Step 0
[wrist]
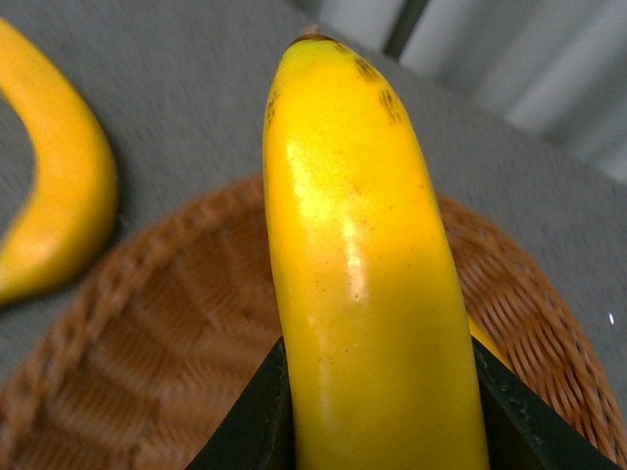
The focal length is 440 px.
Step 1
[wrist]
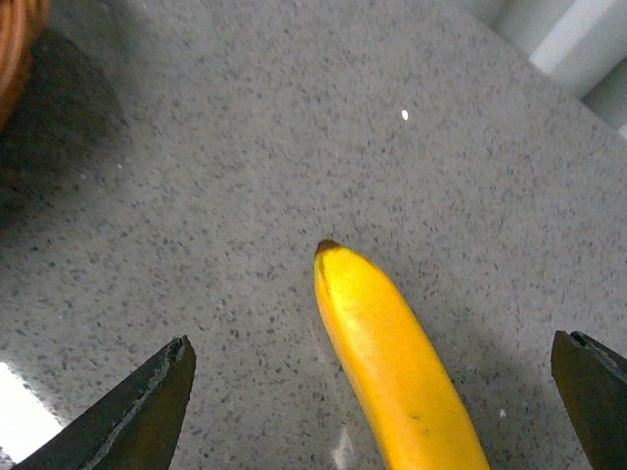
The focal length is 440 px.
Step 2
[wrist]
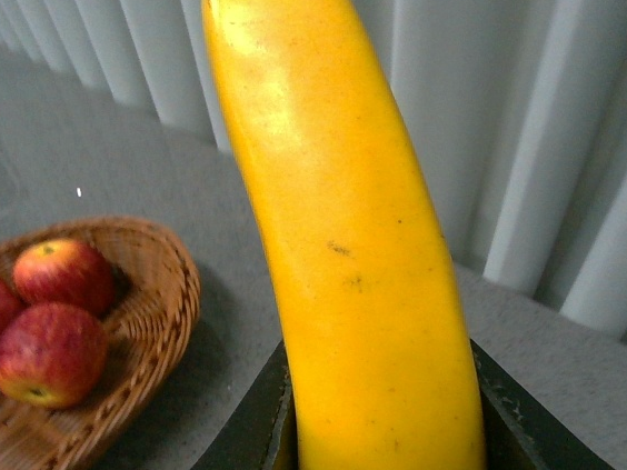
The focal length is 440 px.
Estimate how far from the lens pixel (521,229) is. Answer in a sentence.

It's roughly 14.2 inches from the lens.

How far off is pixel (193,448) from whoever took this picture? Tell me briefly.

Approximately 12.2 inches.

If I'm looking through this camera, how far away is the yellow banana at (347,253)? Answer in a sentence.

The yellow banana at (347,253) sits about 2.8 inches away.

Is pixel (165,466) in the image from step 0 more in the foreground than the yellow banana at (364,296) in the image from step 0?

nope

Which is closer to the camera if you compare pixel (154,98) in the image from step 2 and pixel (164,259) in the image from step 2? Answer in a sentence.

Pixel (164,259) in the image from step 2 is nearer the lens.

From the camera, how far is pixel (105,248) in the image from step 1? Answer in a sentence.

Its depth is about 7.5 inches.

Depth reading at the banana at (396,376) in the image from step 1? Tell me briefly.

Close to 6.0 inches.

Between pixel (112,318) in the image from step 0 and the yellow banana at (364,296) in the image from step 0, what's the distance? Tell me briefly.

Straight line: 5.4 inches.

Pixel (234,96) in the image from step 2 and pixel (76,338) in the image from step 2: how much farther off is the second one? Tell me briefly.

by 9.5 inches

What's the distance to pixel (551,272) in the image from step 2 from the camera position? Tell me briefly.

Around 15.6 inches.

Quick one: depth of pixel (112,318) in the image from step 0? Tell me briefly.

Roughly 6.9 inches from the viewpoint.

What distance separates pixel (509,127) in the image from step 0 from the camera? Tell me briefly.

Close to 16.2 inches.

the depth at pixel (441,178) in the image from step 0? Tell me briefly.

About 13.5 inches.

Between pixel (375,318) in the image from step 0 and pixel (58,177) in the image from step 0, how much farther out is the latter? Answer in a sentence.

I'd say 6.0 inches.

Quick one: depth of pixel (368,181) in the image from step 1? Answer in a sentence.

Its depth is about 8.8 inches.

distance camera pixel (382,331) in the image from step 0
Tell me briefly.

About 2.8 inches.

